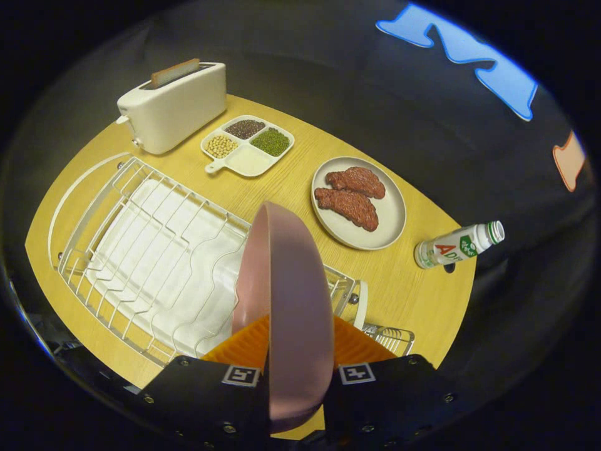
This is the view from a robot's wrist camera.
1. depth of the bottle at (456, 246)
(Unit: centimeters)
26.2
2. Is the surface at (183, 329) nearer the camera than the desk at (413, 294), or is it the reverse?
surface at (183, 329)
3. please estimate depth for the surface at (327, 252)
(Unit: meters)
0.325
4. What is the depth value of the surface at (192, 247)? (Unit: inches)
10.9
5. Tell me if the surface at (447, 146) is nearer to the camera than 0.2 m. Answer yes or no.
No.
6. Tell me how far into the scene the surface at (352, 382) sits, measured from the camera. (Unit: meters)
0.052
